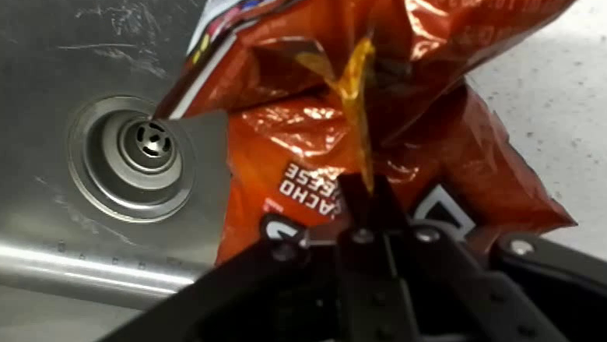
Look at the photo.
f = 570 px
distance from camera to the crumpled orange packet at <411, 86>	14.7 cm
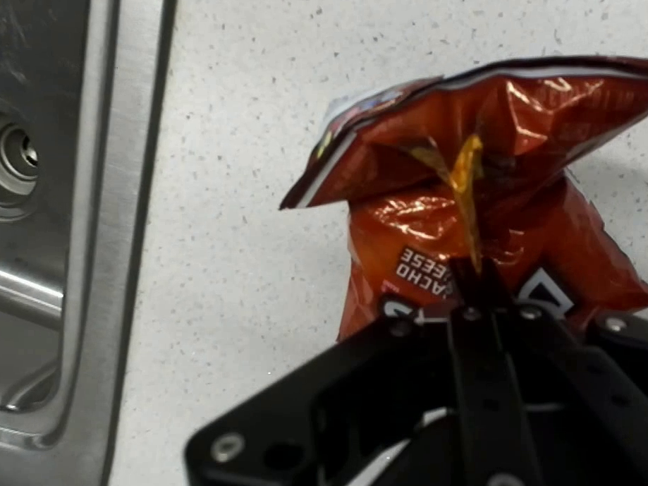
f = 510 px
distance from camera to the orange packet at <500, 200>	14.5 cm
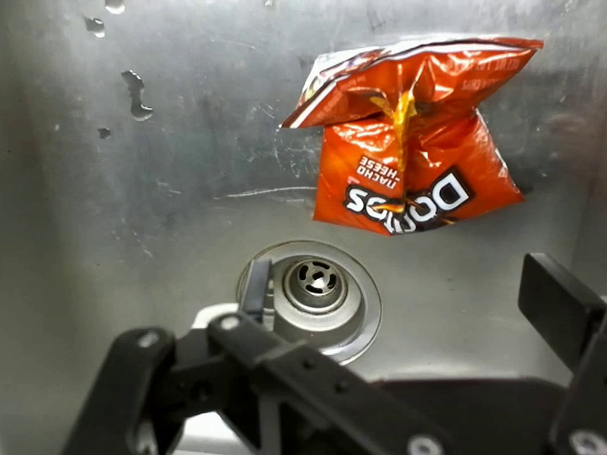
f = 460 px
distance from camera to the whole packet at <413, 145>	24.9 cm
